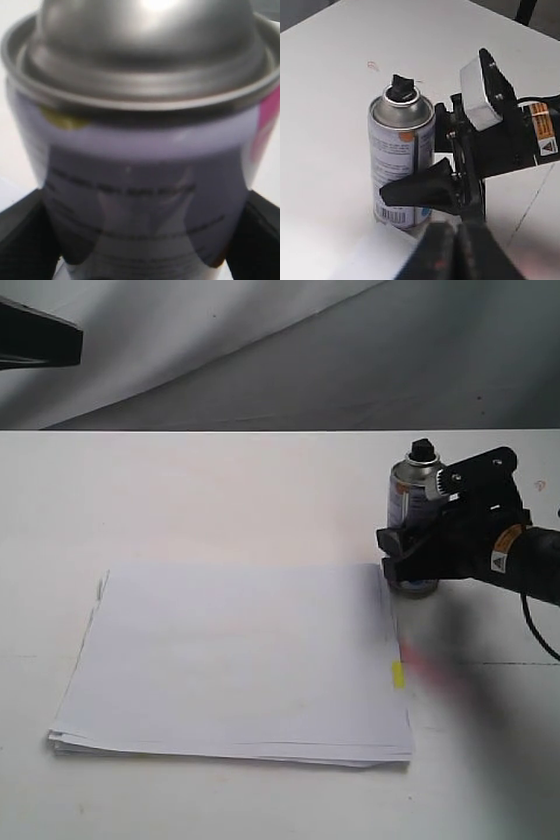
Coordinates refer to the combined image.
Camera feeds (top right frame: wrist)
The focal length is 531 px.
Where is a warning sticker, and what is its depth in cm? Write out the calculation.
Location: (542, 125)
Endpoints: (535, 102), (551, 154)
Size in the image = √((551 - 535)² + (154 - 102)²) = 54 px
Actual size ≈ 4.3 cm
Depth = focal length · actual size / size in the image = 531 · 4.3 / 54 = 42.3 cm
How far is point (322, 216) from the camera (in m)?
0.53
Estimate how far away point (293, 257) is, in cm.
48.8
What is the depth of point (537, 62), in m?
0.82
